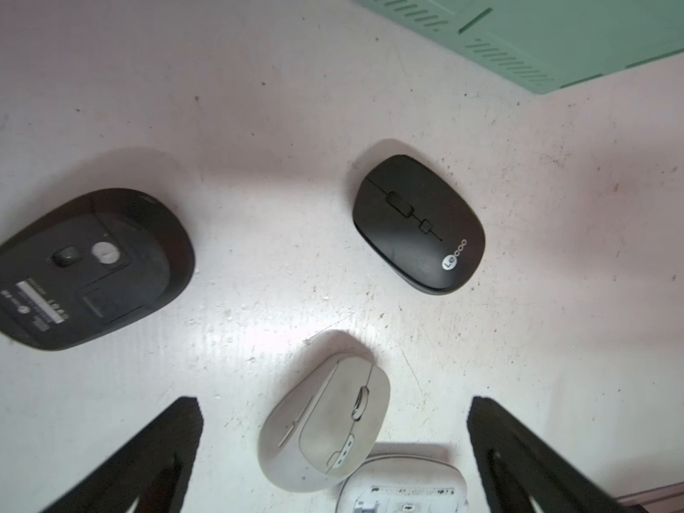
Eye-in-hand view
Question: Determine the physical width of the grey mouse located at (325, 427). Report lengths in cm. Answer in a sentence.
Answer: A gripper closing on the grey mouse located at (325, 427) needs an opening of about 6.3 centimeters.

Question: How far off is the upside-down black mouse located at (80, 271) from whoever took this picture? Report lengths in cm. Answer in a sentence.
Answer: The upside-down black mouse located at (80, 271) appears at a camera distance of 12.9 centimeters.

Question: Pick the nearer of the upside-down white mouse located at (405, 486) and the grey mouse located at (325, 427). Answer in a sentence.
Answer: Depth-wise, of the upside-down white mouse located at (405, 486) and the grey mouse located at (325, 427), the nearer is the grey mouse.

